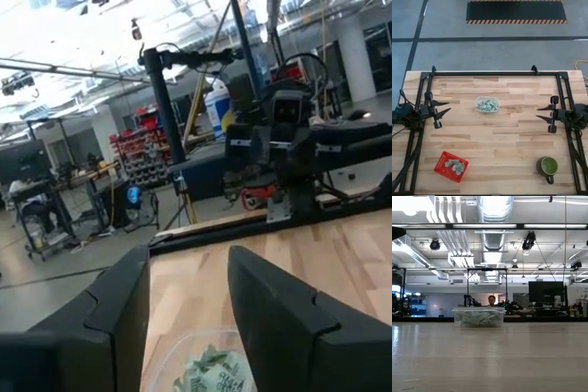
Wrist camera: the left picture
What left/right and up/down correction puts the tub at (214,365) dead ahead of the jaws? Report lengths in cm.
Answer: It needs 4.7 cm to the right and 22.7 cm down.
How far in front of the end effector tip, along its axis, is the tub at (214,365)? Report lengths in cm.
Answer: About 18.4 cm.
